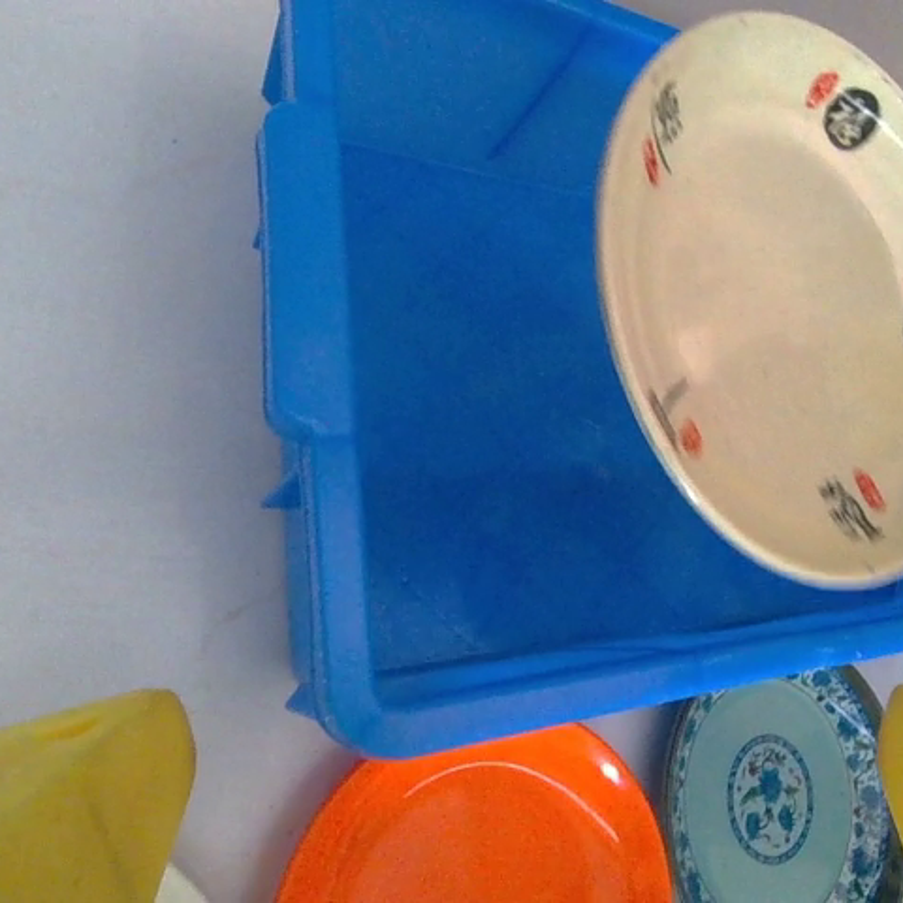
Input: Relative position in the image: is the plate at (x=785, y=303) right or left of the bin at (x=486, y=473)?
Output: Right
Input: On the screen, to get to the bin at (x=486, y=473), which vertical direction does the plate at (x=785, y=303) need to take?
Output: Down
